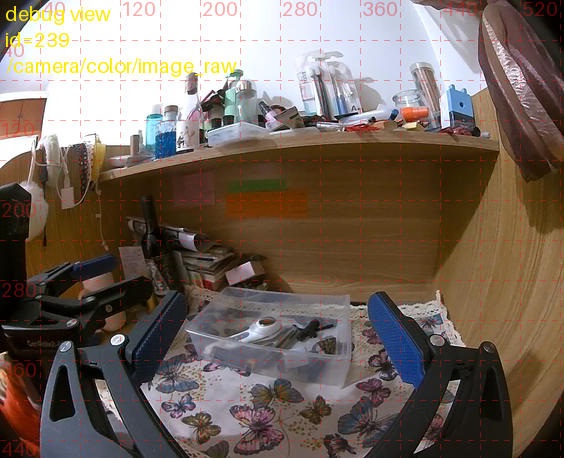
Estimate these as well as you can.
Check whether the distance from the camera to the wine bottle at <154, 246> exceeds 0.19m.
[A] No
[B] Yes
B

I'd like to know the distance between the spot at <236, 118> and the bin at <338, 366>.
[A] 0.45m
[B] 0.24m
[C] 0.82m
A

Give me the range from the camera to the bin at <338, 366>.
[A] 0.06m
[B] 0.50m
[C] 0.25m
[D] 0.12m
C

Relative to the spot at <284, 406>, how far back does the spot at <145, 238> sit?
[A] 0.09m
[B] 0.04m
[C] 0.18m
C

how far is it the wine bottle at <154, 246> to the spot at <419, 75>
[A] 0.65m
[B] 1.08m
A

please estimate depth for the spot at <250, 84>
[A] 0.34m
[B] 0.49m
A

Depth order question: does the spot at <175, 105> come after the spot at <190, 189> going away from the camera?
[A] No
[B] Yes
A

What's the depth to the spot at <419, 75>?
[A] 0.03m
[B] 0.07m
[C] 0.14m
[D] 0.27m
D

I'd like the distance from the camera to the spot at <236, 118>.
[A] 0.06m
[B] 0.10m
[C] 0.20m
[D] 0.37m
D

